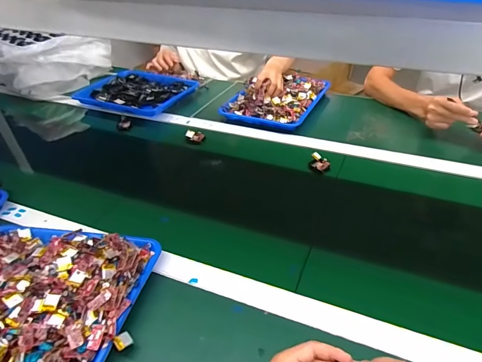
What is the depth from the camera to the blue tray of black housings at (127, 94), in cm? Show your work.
Edges: (71, 97), (199, 85)
Actual span across the view ~ 42.3 cm
Apparent span = sqrt((199 - 71)**2 + (97 - 85)**2) = 129 px
Focal length ~ 340 px
Distance from the camera = focal length * actual span / apparent span = 340 * 42.3 / 129 = 111.5 cm
